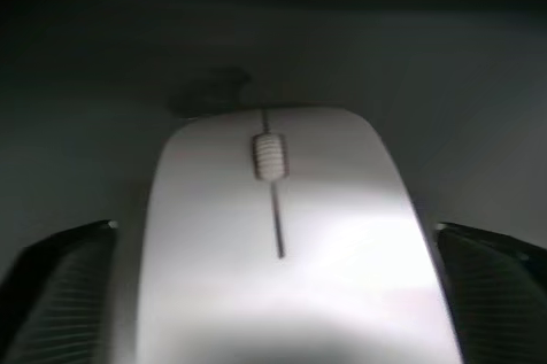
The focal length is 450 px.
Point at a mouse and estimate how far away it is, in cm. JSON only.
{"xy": [297, 346], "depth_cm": 7.1}
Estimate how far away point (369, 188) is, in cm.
9.1
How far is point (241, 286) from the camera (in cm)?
7.7
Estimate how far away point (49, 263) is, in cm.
7.4
